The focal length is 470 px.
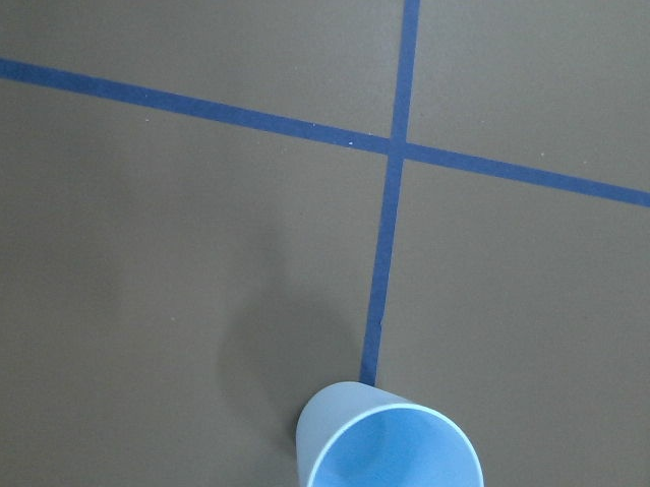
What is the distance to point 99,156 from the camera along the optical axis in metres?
0.269

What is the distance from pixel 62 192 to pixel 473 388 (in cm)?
28.7

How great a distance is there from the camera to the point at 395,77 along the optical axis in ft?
1.029

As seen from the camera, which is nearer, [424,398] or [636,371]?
[424,398]

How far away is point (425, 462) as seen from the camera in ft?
0.908

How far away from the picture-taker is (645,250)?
361 mm

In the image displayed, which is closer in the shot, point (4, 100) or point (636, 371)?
point (4, 100)

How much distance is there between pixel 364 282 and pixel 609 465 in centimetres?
24.0

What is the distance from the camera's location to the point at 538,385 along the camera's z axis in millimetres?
337

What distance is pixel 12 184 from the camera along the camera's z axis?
0.848ft

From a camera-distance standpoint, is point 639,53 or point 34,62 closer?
point 34,62

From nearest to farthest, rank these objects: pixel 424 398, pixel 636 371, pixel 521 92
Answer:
pixel 424 398, pixel 521 92, pixel 636 371

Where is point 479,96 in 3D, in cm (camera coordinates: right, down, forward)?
(10.7, -10.3, 32.9)

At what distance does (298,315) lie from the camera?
0.971 ft

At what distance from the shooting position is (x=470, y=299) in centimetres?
32.5

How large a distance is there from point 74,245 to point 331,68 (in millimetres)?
188

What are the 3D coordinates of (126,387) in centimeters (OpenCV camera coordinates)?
(-11.4, 8.3, 27.2)

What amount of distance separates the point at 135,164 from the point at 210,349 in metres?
0.117

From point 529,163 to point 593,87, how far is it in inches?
3.22

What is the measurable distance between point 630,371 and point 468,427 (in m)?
0.140

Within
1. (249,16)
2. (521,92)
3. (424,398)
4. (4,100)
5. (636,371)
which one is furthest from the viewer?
(636,371)

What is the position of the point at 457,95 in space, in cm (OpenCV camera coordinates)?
(9.1, -10.2, 32.4)

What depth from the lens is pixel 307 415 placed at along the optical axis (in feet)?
0.893
